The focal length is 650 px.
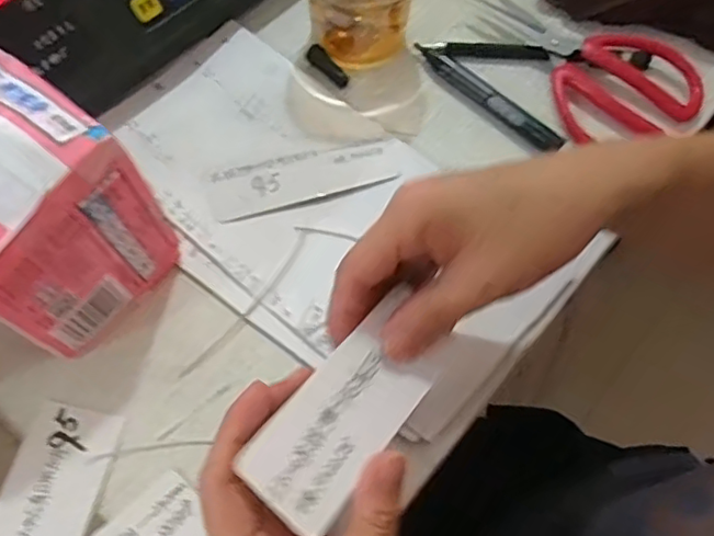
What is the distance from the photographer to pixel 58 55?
36.7 cm

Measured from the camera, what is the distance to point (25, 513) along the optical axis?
296 mm

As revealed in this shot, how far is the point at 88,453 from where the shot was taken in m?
0.312

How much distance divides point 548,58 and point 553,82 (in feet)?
0.065

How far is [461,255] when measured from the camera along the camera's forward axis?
26.0cm

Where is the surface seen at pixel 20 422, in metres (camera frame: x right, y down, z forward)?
(-0.167, 0.077, 0.317)

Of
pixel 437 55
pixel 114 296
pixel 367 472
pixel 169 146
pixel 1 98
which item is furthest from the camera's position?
pixel 437 55

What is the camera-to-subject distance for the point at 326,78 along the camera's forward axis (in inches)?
16.83

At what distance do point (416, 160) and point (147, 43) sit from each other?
0.594 feet

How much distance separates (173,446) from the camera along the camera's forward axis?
1.040 ft

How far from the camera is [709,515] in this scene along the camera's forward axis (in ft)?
0.871

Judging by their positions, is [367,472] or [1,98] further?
[1,98]

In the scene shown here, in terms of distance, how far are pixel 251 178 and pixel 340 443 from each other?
189mm

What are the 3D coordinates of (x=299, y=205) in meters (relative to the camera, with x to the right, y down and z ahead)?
(-0.034, -0.037, 0.382)

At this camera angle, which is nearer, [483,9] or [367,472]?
[367,472]

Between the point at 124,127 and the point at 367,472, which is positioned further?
the point at 124,127

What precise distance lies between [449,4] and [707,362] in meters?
1.115

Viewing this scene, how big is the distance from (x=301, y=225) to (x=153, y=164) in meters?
0.100

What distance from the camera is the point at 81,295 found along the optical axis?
305 millimetres

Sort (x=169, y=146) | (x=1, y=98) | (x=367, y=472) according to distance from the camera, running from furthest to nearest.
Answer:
(x=169, y=146), (x=1, y=98), (x=367, y=472)

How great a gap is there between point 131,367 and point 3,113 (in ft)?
0.456

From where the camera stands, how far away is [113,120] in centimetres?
40.4

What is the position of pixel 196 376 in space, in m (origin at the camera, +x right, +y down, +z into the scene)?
(-0.084, 0.057, 0.336)
